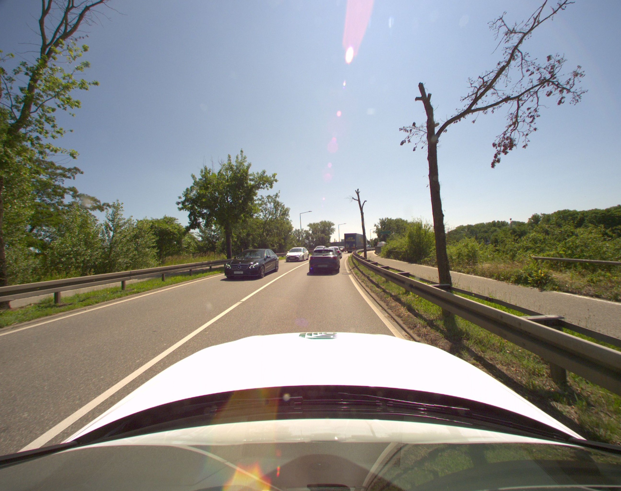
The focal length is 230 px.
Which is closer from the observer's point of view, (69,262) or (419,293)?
(419,293)

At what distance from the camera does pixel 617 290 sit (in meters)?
4.65

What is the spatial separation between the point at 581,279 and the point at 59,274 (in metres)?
20.0

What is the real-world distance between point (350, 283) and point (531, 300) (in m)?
5.33

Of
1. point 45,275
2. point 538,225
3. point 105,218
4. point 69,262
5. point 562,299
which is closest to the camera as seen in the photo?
point 562,299

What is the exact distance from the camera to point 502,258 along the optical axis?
30.6 ft

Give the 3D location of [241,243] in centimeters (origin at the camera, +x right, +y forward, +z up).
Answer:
(-916, 2920, 9)

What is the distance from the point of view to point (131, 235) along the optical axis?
15.0 meters

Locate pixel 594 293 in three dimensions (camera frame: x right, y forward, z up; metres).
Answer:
(6.11, 5.08, -1.07)

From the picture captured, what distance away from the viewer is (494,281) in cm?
735

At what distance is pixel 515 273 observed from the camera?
698 centimetres

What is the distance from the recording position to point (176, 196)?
15939mm

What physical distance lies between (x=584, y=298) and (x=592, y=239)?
307 centimetres

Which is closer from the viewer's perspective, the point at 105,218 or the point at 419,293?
the point at 419,293

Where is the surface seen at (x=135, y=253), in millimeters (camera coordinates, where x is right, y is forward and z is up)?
(-11679, 15141, -609)

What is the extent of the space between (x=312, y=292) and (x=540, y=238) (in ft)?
25.9

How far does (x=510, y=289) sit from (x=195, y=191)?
15553 millimetres

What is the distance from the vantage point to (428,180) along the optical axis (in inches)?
219

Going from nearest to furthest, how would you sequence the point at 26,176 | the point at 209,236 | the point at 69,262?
the point at 26,176, the point at 69,262, the point at 209,236

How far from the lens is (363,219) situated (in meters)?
17.0

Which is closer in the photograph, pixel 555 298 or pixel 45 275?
pixel 555 298

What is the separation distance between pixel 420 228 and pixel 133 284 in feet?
50.9

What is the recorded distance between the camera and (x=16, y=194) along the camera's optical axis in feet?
31.0
